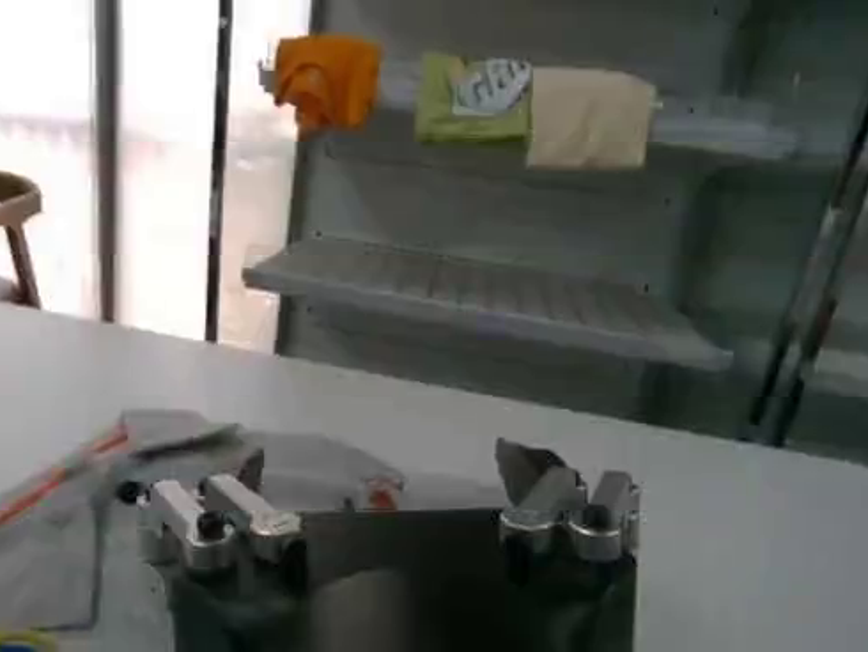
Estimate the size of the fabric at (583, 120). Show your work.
Actual size ≈ 18.8 cm
Opposite edges: (531, 116), (648, 125)
Size in pixels = sqrt((648 - 531)^2 + (125 - 116)^2) = 117 px
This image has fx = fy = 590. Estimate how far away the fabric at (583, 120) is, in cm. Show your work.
Depth = focal length * actual size / size in pixels = 590 * 18.8 / 117 = 94.8 cm
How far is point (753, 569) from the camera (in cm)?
35.9
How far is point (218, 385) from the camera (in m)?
0.51
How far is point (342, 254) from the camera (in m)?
1.34
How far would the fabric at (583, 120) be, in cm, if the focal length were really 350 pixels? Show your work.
Depth = focal length * actual size / size in pixels = 350 * 18.8 / 117 = 56.2 cm
